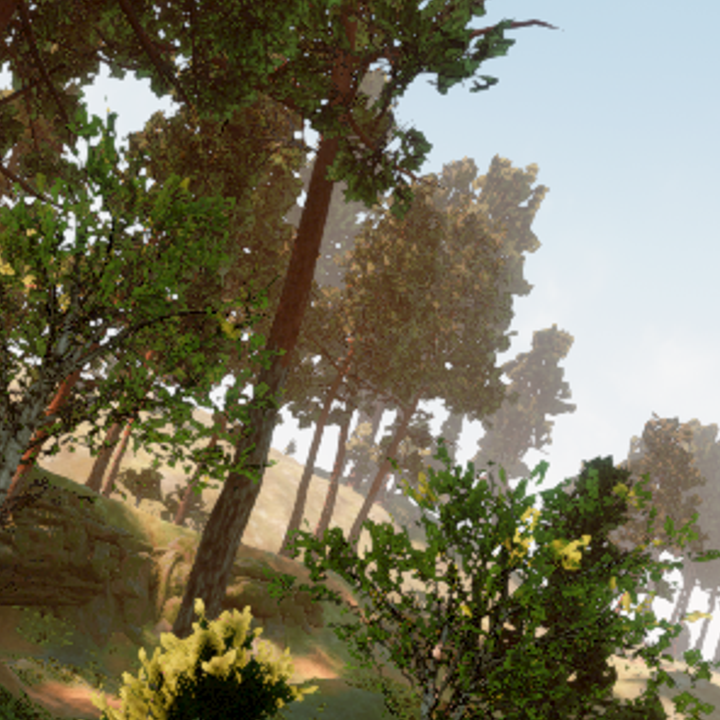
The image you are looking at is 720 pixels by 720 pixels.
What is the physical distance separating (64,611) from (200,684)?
1298 inches

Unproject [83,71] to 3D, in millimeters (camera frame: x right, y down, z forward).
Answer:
(-11794, -12065, 32528)

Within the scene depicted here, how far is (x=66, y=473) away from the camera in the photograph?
59.0 meters

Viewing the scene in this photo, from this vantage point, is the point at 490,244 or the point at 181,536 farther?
the point at 490,244

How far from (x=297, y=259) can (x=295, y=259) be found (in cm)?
13

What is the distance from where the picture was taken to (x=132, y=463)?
69.0m

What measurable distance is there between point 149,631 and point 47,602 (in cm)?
569

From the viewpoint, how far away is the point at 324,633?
1699 inches

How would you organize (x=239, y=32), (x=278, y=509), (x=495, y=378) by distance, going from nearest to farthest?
1. (x=239, y=32)
2. (x=495, y=378)
3. (x=278, y=509)

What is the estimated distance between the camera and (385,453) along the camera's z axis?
7164 centimetres

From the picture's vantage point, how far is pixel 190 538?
136ft

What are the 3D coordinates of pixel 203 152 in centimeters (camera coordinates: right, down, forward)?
(-734, -928, 3564)

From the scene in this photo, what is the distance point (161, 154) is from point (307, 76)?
1350 cm

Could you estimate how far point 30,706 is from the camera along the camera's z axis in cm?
2282

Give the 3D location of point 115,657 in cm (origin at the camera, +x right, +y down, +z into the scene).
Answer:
(-1153, 1413, 3410)

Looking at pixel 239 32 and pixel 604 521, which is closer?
pixel 239 32

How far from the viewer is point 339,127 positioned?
2492 cm

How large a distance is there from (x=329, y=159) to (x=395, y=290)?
26.9 meters

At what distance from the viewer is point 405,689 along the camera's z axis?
34.0 metres

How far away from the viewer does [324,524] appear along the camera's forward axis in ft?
204

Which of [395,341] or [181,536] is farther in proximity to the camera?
[395,341]

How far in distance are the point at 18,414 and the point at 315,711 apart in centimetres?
1772

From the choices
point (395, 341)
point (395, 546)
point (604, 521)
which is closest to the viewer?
point (395, 546)
